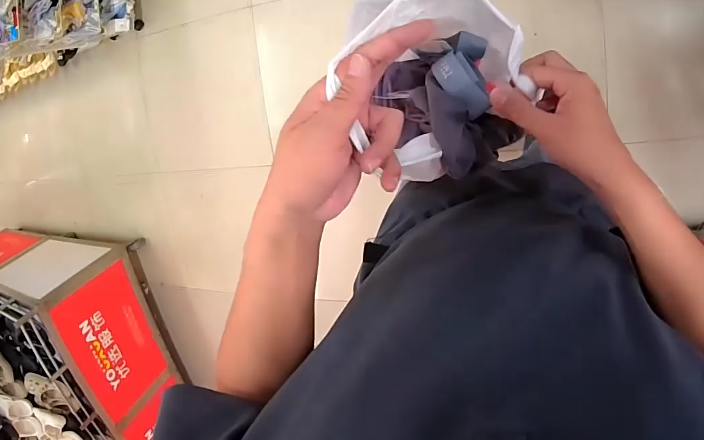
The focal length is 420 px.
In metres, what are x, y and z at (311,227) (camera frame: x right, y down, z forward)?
(-0.030, 0.006, 0.312)

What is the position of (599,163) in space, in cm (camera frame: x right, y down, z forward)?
(18.7, -3.8, 27.5)

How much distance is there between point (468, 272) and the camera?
11.71 inches

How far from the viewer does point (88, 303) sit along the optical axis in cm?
156.2

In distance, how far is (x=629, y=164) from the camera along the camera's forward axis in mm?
269

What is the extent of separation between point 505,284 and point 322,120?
0.17 metres

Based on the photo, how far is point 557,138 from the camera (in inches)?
11.35

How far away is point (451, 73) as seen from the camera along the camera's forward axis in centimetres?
36.9

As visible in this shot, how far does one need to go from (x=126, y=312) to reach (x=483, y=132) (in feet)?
6.03

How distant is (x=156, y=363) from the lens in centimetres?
182.4

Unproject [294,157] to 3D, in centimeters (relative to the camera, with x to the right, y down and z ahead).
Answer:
(-3.7, -4.0, 26.6)

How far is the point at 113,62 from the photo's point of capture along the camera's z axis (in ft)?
5.29

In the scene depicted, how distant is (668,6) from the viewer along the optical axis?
2.987 ft

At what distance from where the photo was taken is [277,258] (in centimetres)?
30.9
